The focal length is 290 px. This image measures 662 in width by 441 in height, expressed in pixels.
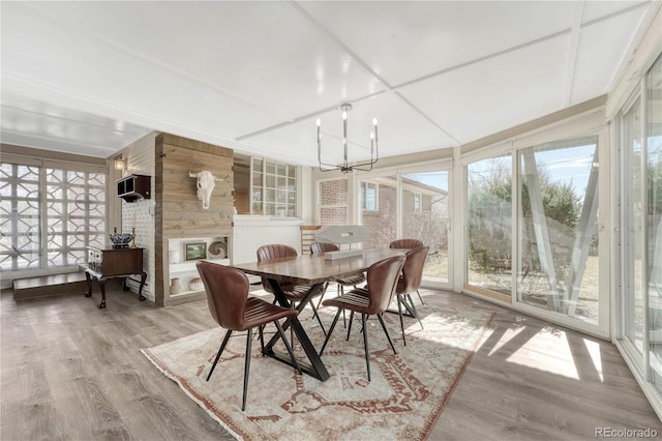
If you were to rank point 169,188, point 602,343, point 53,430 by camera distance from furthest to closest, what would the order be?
point 169,188 → point 602,343 → point 53,430

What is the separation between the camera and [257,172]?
548cm

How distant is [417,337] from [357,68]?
99.1 inches

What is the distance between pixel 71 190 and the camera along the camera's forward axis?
17.5ft

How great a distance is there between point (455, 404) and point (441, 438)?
0.35 metres

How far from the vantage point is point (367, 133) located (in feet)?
13.2

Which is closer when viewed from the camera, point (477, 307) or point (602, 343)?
point (602, 343)

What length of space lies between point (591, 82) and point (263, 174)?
4.72 m

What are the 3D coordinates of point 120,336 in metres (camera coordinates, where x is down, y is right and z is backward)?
(1.18, -2.14, -2.90)

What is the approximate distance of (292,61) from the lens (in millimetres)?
2178

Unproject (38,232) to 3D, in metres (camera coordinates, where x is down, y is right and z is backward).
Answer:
(0.21, -5.11, -5.01)

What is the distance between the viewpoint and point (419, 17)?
1.71m

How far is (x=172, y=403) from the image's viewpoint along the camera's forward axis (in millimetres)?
1830

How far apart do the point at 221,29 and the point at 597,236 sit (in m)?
3.79

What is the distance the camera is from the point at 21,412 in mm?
1738

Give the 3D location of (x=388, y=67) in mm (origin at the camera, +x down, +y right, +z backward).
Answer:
(-1205, 453, -2262)

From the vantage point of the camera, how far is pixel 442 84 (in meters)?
2.55

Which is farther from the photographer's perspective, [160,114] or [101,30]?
[160,114]

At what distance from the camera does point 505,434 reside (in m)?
1.55

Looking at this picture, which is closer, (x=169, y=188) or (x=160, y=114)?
(x=160, y=114)

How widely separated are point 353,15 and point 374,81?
32.8 inches

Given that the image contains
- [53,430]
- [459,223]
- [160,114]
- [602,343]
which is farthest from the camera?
[459,223]

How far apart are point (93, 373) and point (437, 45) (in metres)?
3.50
